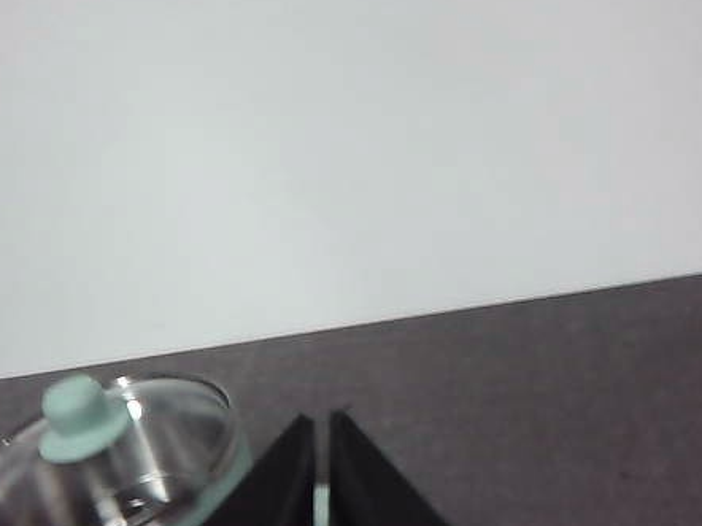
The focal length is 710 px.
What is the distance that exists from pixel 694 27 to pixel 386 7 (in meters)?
0.277

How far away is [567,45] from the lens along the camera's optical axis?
0.679 m

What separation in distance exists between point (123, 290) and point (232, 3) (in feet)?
1.148

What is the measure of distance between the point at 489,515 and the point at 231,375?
0.352m

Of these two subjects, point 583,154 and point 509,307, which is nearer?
point 583,154

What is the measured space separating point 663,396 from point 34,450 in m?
0.454

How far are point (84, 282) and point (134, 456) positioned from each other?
49.3 centimetres

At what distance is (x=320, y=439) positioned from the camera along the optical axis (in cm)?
61.2

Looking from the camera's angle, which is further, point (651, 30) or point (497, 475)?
point (651, 30)

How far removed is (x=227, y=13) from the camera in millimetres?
699

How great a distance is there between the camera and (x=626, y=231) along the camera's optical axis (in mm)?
738

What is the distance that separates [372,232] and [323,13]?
0.748 feet

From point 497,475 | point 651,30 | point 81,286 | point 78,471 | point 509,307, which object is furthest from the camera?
point 81,286

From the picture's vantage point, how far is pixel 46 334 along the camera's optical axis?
2.836ft

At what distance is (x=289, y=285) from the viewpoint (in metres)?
0.803

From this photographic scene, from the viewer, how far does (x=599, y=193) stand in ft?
2.382

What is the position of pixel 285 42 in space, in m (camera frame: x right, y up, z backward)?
(-0.065, 0.217, -0.704)

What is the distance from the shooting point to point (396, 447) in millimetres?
580

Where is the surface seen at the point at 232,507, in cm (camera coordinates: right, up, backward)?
(-1.5, -3.0, -8.9)

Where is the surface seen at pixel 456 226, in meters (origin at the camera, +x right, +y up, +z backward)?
(0.111, 0.038, -0.756)

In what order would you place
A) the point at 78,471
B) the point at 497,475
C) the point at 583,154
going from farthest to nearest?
1. the point at 583,154
2. the point at 497,475
3. the point at 78,471

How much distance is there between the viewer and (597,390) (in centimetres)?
59.5
